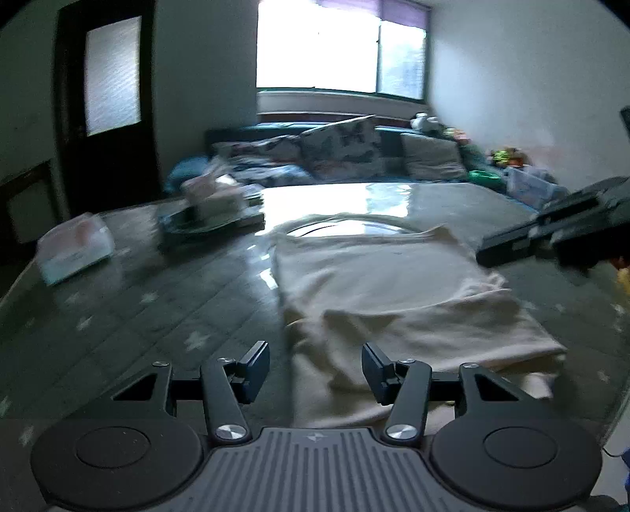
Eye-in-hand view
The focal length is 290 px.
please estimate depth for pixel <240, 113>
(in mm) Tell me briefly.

In this image, the depth of pixel <240, 113> is roughly 1862 millimetres.

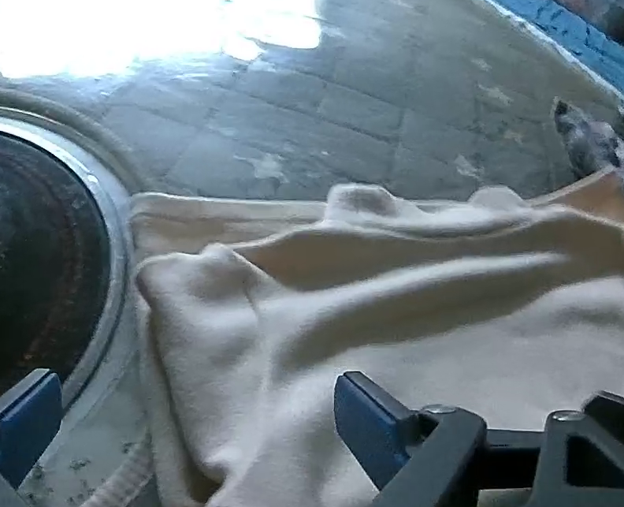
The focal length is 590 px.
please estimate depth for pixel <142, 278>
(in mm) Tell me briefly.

In this image, the depth of pixel <142, 278> is roughly 207 millimetres.

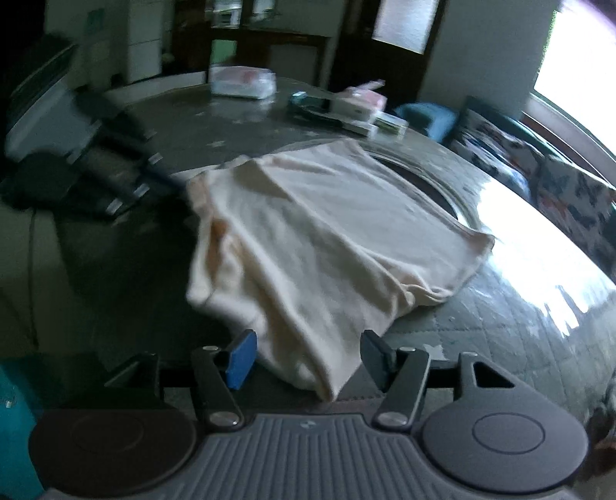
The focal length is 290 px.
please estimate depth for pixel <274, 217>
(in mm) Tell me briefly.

In this image, the depth of pixel <274, 217> is roughly 269 millimetres.

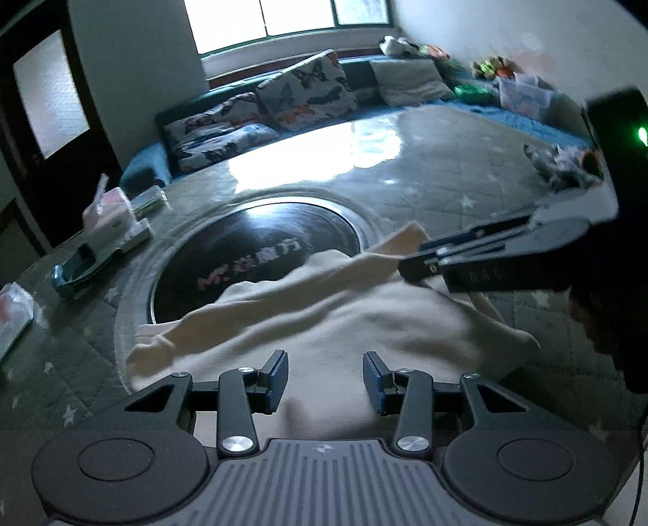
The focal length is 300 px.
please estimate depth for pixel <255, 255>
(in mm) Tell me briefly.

In this image, the depth of pixel <255, 255> is roughly 311 millimetres.

